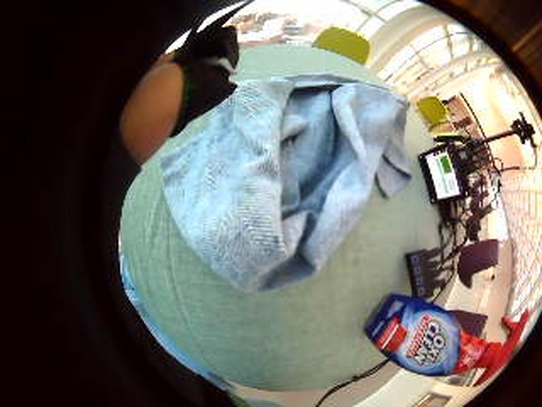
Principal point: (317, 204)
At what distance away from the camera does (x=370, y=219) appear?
184mm

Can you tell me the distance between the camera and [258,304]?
0.112 metres

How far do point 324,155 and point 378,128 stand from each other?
0.086 m

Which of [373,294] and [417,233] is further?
[417,233]

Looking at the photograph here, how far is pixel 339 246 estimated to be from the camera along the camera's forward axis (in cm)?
16.0

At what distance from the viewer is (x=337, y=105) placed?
0.146 m

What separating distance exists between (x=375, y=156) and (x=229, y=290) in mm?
228

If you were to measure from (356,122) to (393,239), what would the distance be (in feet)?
0.590

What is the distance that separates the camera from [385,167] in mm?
216

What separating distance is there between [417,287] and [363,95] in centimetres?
32.3

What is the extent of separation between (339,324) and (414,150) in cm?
41.0

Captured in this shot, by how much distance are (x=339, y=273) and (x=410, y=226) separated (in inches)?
6.54

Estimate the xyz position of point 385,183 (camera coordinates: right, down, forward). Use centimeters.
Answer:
(10.8, -3.4, 20.5)

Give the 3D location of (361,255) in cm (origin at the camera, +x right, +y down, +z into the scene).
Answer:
(5.7, 6.5, 16.8)

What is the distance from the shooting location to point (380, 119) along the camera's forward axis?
150 mm

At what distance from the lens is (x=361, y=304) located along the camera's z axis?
153mm

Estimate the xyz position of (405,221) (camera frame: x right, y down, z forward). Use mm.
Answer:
(157, 29, 215)

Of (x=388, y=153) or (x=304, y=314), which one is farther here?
(x=388, y=153)

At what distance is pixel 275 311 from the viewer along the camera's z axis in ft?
0.382

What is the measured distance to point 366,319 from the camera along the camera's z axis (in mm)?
151
